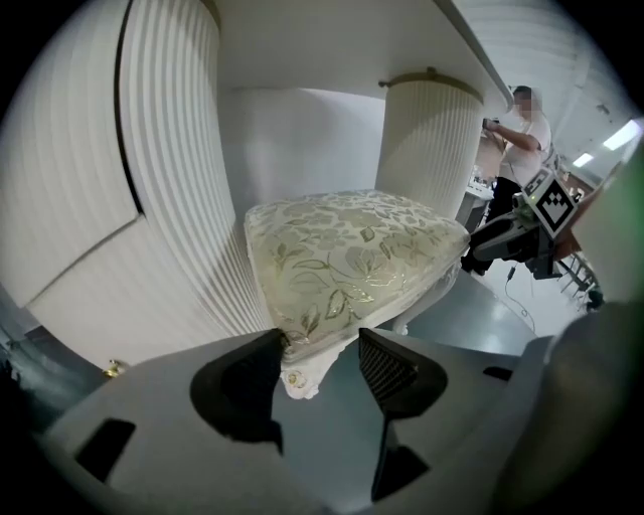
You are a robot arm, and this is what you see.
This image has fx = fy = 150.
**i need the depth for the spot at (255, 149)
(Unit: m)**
0.370 meters

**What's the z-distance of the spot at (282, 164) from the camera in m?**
0.438 meters

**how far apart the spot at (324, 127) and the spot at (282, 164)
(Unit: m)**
0.192 meters

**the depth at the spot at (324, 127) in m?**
0.415 meters

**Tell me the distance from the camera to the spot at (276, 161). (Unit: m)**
0.422 meters

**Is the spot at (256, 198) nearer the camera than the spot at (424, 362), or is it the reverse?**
The spot at (424, 362)

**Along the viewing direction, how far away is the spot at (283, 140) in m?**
0.390 meters

